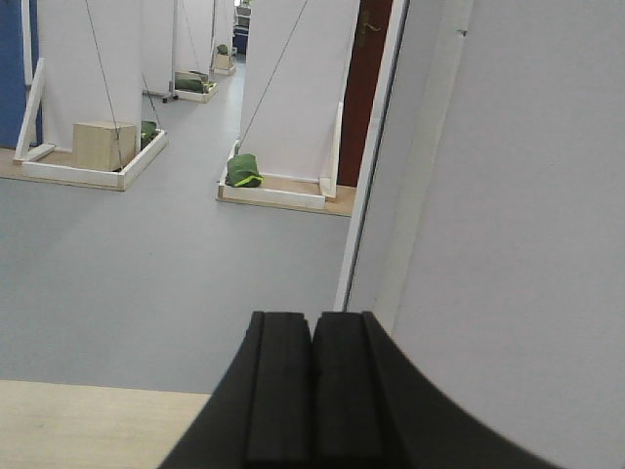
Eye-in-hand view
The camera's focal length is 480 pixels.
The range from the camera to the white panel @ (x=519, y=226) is 55.2 cm.
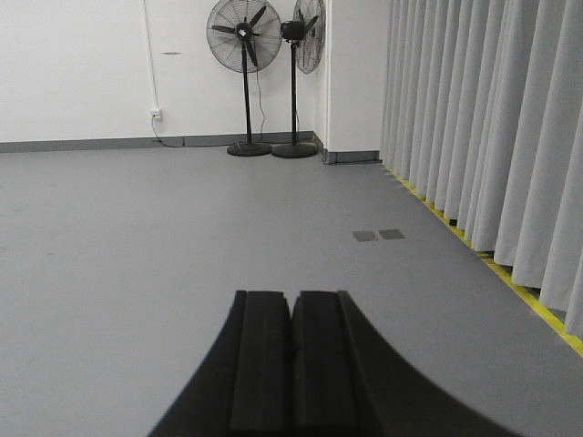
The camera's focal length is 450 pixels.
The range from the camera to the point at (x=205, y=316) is 169.6 cm.
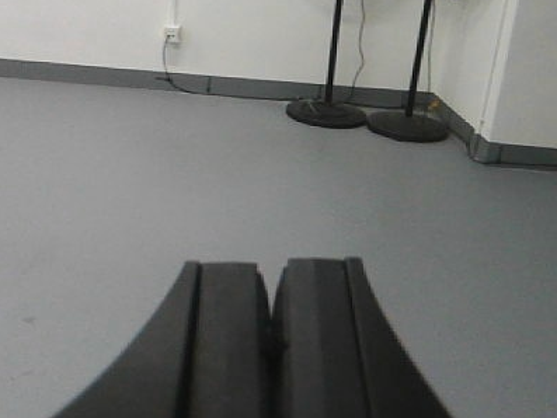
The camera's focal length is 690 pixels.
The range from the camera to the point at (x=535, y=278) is 212.5 cm.
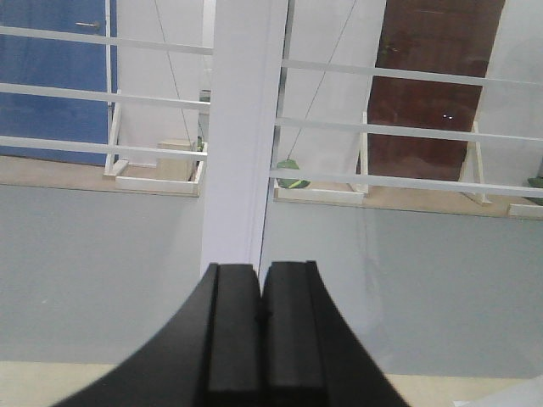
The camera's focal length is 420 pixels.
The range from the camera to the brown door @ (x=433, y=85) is 50.4 cm.
